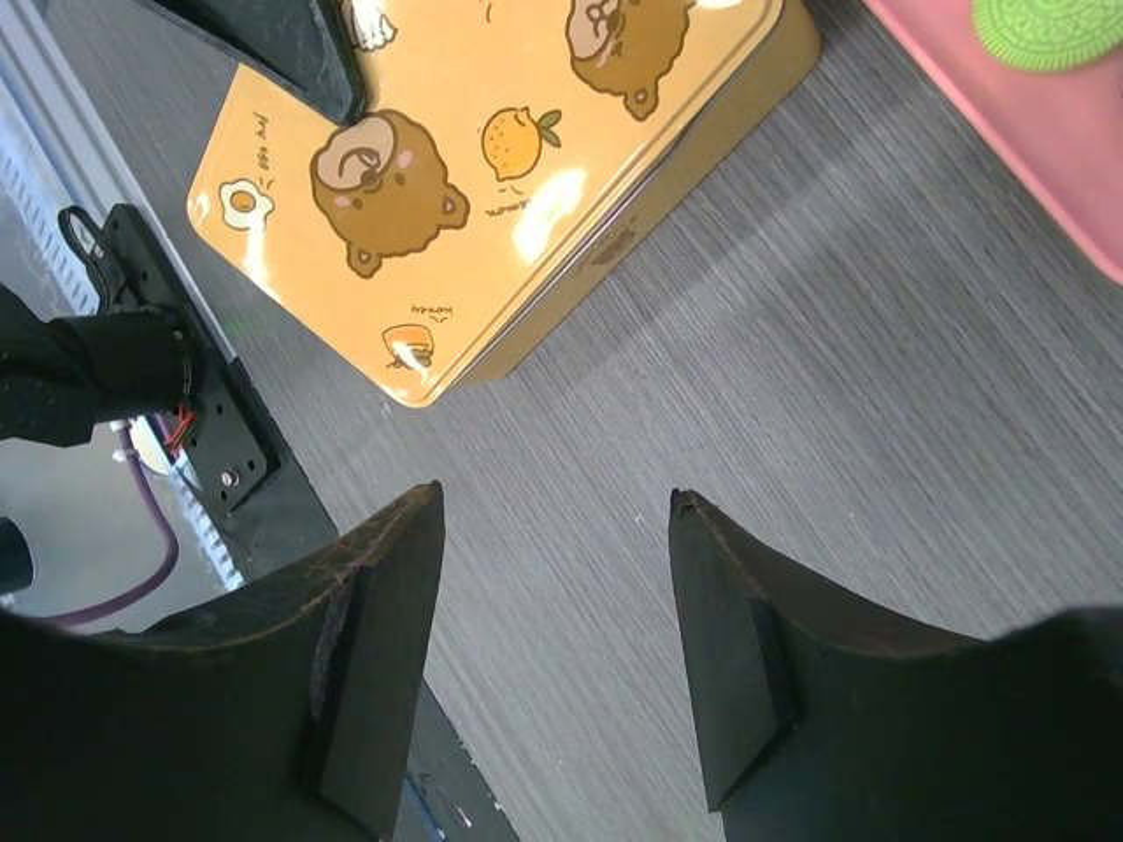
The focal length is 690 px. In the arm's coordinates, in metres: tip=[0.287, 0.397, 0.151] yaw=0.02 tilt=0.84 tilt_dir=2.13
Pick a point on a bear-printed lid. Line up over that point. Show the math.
Bear-printed lid: pixel (509, 158)
Going straight down, the gripper lands at: (729, 413)
Offset right in the image ≈ -0.049 m
Offset up in the image ≈ 0.085 m
Image right, in the arm's axes = (cos(yaw), sin(yaw)) = (cos(0.02), sin(0.02)) = (1.000, 0.020)
Image up, in the arm's axes = (-sin(yaw), cos(yaw)) = (-0.020, 1.000)
Move = offset right × image right + offset up × image up = -0.049 × (1.000, 0.020) + 0.085 × (-0.020, 1.000) = (-0.051, 0.084) m
Target = tip + move = (0.287, 0.397) + (-0.051, 0.084) = (0.236, 0.481) m
Length of the move = √((-0.051)² + 0.084²) = 0.098 m
Lined up to begin with (within 0.02 m)? 0.098 ≥ 0.02, so no
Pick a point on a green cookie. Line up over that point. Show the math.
Green cookie: pixel (1048, 27)
Going straight down, the gripper lands at: (729, 413)
Offset right in the image ≈ 0.087 m
Offset up in the image ≈ 0.117 m
Image right, in the arm's axes = (cos(yaw), sin(yaw)) = (cos(0.02), sin(0.02)) = (1.000, 0.020)
Image up, in the arm's axes = (-sin(yaw), cos(yaw)) = (-0.020, 1.000)
Move = offset right × image right + offset up × image up = 0.087 × (1.000, 0.020) + 0.117 × (-0.020, 1.000) = (0.085, 0.119) m
Target = tip + move = (0.287, 0.397) + (0.085, 0.119) = (0.372, 0.516) m
Length of the move = √(0.085² + 0.119²) = 0.146 m
Lined up to begin with (within 0.02 m)? 0.146 ≥ 0.02, so no
